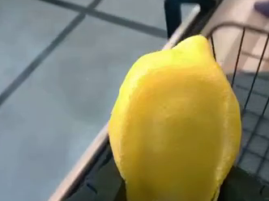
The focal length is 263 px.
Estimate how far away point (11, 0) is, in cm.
225.7
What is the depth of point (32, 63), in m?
1.79
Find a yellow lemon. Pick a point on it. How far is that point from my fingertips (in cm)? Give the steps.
Where the fingertips would meet: pixel (171, 164), depth ≈ 11.0 cm
Yellow lemon: pixel (175, 133), depth ≈ 8.0 cm
Ahead = object depth - fingertip depth = 8.0 - 11.0 = -3.0 cm
Right of the fingertips ≈ -0.1 cm
Down from the fingertips ≈ -1.5 cm
Straight-line distance = sqrt(ahead^2 + right^2 + down^2) = sqrt((-3.0)^2 + (-0.1)^2 + (-1.5)^2) = 3.4 cm
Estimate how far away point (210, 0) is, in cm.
47.1
